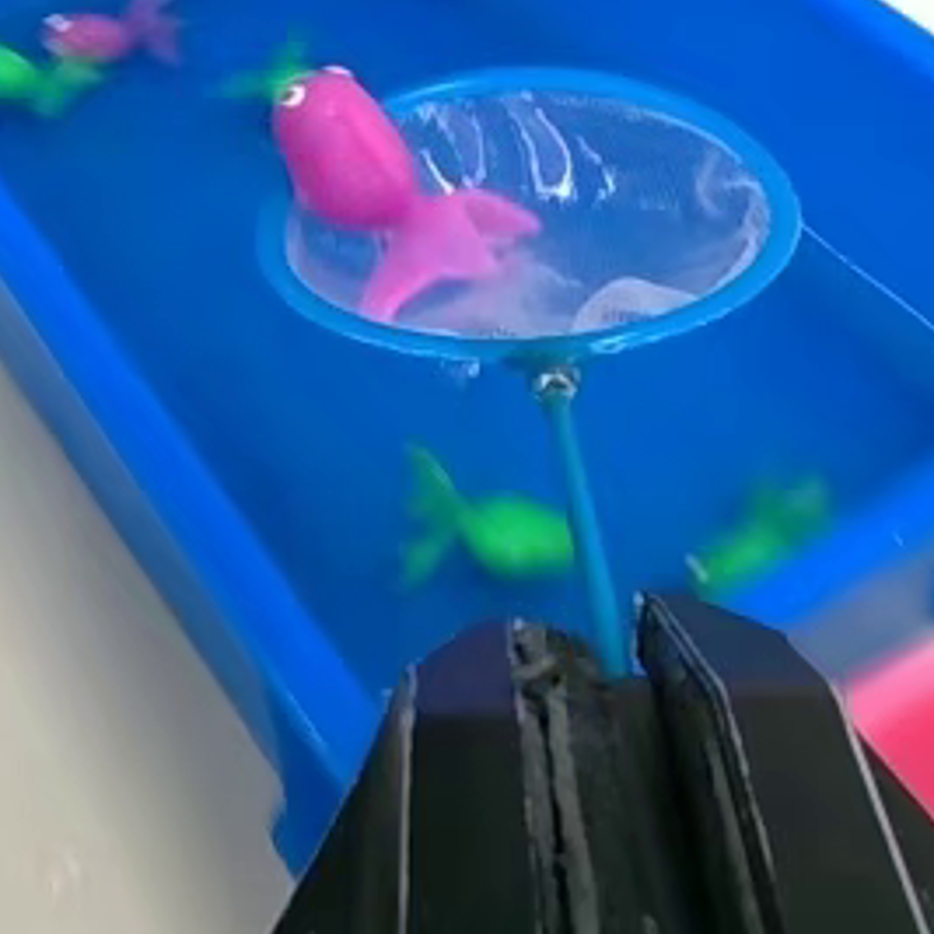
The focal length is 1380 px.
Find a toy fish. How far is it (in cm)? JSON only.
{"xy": [515, 536], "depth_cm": 26.8}
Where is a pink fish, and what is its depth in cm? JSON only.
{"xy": [96, 40], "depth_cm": 36.4}
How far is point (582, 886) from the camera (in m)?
0.064
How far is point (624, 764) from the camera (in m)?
0.073
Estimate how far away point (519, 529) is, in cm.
26.9
